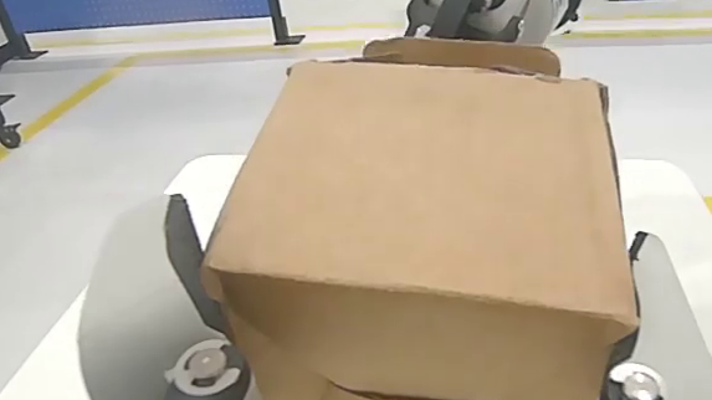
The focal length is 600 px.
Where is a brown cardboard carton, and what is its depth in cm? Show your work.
Pixel: (418, 267)
Edge pixels: (209, 247), (633, 288)
Size in the image = sqrt((633 - 209)**2 + (288 - 247)**2) = 426 px
Real size ~ 7.4 cm
Distance = focal length * real size / size in the image = 600 * 7.4 / 426 = 10.4 cm
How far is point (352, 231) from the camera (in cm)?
10.7
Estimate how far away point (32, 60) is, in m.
3.159
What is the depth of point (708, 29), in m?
2.911
